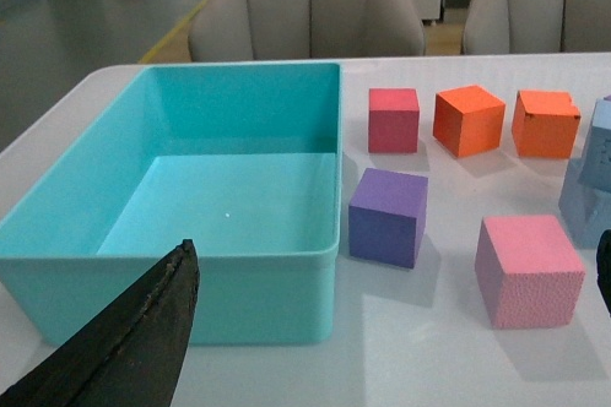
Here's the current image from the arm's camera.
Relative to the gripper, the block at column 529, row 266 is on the right.
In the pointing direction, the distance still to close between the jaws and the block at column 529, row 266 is 7.0 in.
